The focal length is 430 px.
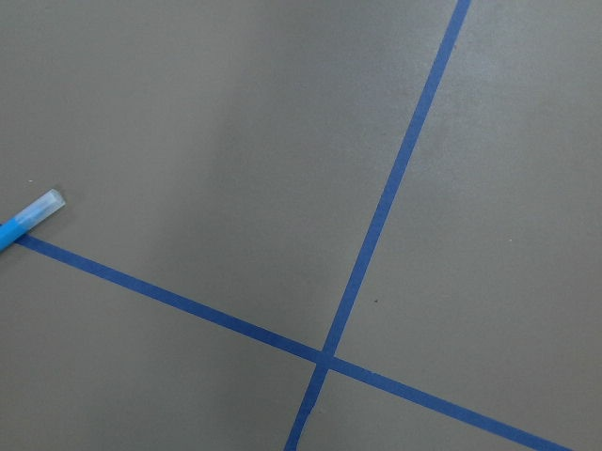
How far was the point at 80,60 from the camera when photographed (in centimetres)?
36.0

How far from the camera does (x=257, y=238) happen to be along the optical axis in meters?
0.345

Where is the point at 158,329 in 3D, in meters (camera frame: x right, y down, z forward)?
(-0.113, 0.083, 0.343)

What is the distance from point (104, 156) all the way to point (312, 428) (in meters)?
0.273

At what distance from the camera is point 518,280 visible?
0.336m

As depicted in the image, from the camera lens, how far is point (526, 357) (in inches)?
13.07

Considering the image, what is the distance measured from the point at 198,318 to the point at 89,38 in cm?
24.9

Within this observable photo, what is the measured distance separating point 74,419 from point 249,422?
0.138 m

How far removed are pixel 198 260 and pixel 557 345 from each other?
0.286m

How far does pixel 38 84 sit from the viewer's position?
1.180ft

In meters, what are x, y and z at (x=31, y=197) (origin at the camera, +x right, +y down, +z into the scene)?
(-0.220, -0.021, 0.353)

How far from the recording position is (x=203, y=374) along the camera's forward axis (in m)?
0.339

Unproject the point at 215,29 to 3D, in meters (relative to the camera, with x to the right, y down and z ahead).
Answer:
(-0.070, -0.161, 0.358)

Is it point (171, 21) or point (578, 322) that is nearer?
point (578, 322)

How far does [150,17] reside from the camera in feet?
1.184

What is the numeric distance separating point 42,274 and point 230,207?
16.1cm

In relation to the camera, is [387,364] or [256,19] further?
[256,19]

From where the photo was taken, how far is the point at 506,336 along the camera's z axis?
0.334 meters

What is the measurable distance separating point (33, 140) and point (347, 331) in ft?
0.982

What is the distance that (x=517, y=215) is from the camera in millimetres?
340
